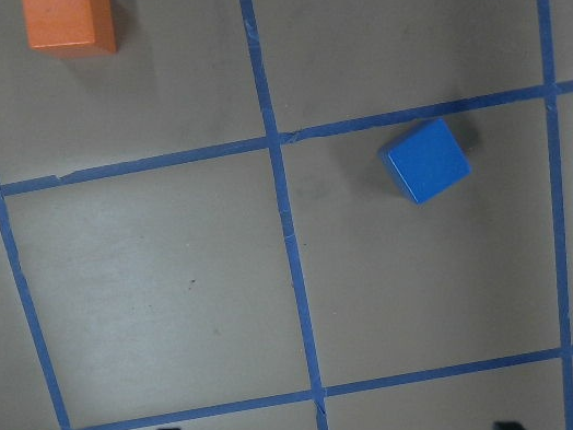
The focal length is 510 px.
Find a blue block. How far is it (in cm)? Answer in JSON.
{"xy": [423, 160], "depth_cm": 39.0}
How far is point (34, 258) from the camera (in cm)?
45.6
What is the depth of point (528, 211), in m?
0.450
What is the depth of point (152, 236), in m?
0.452
